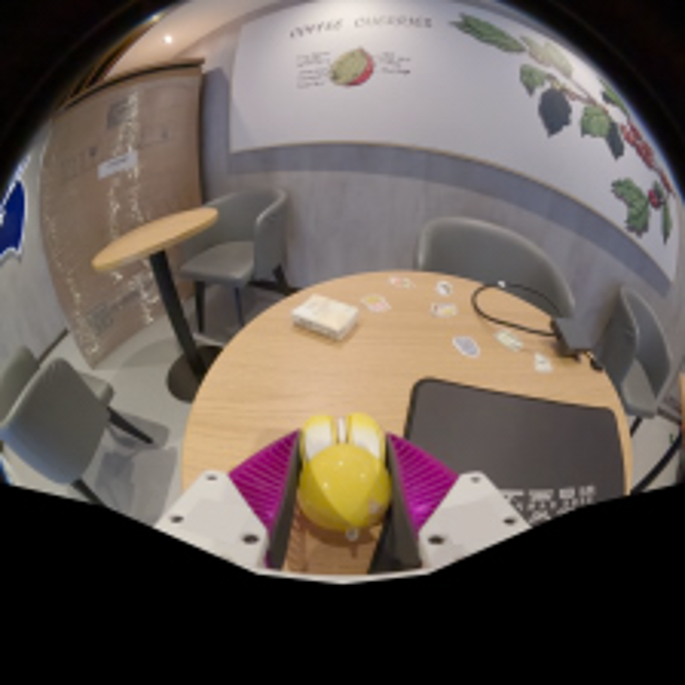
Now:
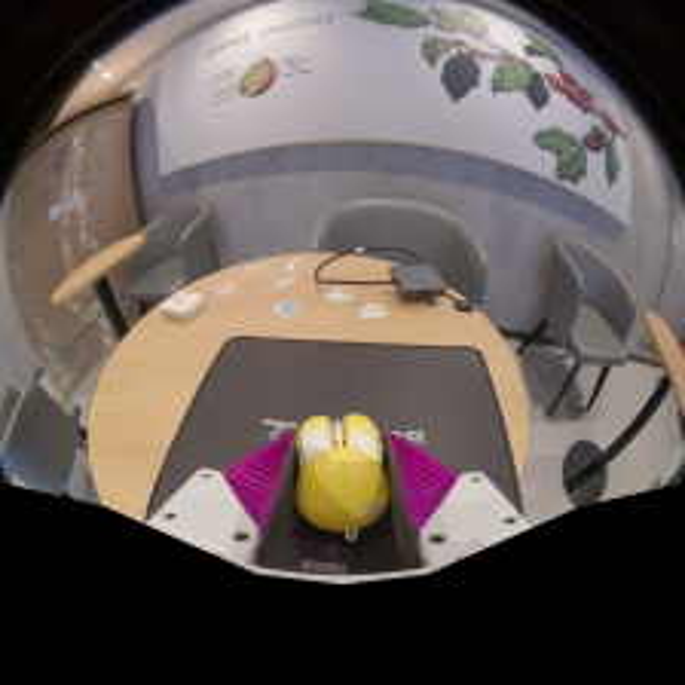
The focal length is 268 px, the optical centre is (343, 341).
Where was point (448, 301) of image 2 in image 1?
[585, 358]
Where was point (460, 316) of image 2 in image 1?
[595, 375]
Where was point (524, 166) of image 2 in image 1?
[602, 212]
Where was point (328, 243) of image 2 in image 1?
[433, 260]
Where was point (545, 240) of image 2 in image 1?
[610, 286]
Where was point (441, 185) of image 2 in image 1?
[530, 216]
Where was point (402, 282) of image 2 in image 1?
[566, 338]
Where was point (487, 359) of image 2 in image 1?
[615, 420]
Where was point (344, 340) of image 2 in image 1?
[533, 396]
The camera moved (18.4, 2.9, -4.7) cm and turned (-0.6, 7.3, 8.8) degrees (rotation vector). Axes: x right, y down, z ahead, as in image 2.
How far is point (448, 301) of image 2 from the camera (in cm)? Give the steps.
Same point in image 1: (585, 358)
Lens distortion: too large to triangulate
Depth ~ 37.6 cm
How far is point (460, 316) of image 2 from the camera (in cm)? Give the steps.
Same point in image 1: (595, 375)
Lens distortion: too large to triangulate
Depth ~ 34.6 cm
